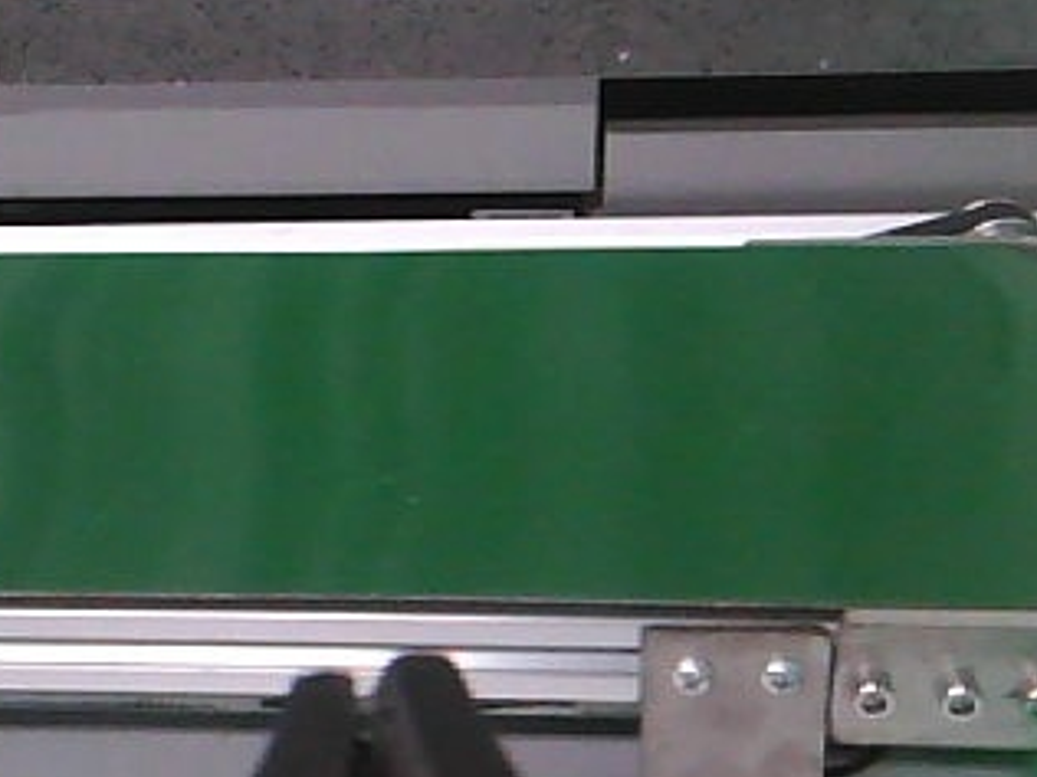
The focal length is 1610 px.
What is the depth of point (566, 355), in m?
0.38
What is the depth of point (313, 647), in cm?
30.6
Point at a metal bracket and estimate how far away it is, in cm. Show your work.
Position in the image: (733, 696)
Edges: (644, 767), (822, 767)
Span in pixels = 822 - 644 = 178 px
Physical span ≈ 3.2 cm
Distance = focal length · physical span / span in pixels = 1610 · 3.2 / 178 = 28.9 cm
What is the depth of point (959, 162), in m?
0.60
